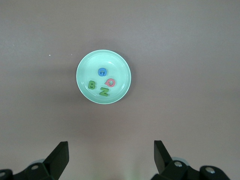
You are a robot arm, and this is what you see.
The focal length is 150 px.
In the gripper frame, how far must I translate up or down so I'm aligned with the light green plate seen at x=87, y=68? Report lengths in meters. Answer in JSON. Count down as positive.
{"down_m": -0.096}
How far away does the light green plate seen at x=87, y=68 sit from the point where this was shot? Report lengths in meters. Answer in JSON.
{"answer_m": 0.538}
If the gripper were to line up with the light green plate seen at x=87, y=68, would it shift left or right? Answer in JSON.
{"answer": "left"}
